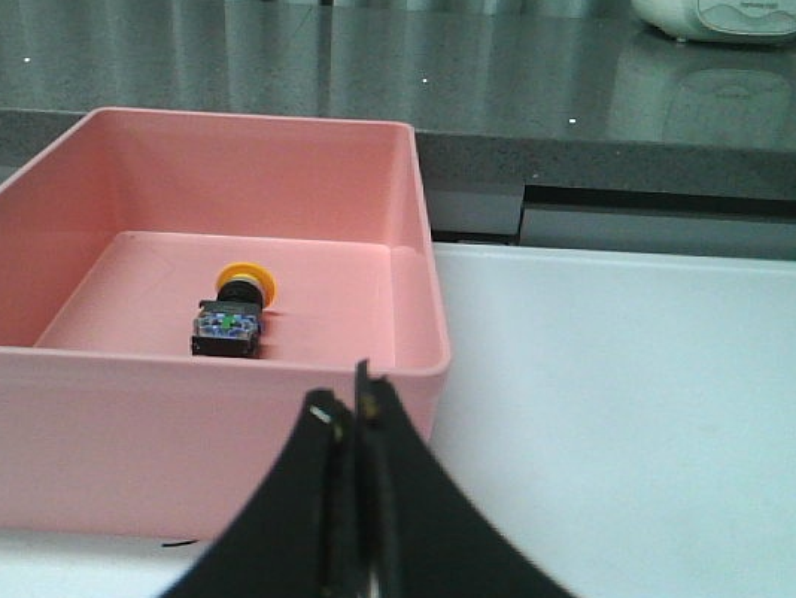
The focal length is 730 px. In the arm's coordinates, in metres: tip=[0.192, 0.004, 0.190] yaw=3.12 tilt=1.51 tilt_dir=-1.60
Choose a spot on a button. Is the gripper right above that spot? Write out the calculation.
Button: pixel (231, 315)
Spot straight below the gripper: below the picture
Offset right in the picture: about -0.066 m
Offset up in the picture: about 0.283 m
Picture right, in the arm's axes = (cos(yaw), sin(yaw)) = (cos(3.12), sin(3.12)) = (-1.000, 0.022)
Picture up, in the arm's axes = (-sin(yaw), cos(yaw)) = (-0.022, -1.000)
Move = offset right * picture right + offset up * picture up = -0.066 * (-1.000, 0.022) + 0.283 * (-0.022, -1.000) = (0.060, -0.284) m
Goal = tip + move = (0.192, 0.004) + (0.060, -0.284) = (0.252, -0.280) m
Length of the move = sqrt(0.060^2 + (-0.284)^2) = 0.290 m
Lined up (within 0.02 m)? 0.290 >= 0.02, so no
